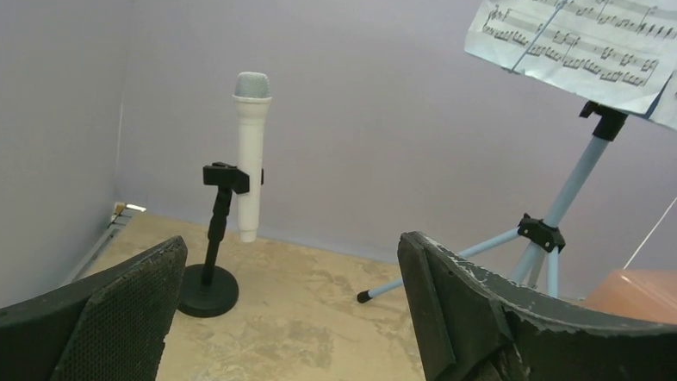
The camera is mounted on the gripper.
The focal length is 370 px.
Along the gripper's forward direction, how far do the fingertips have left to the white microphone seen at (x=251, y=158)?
The white microphone seen at (x=251, y=158): 0.267 m.
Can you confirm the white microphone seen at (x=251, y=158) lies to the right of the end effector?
No
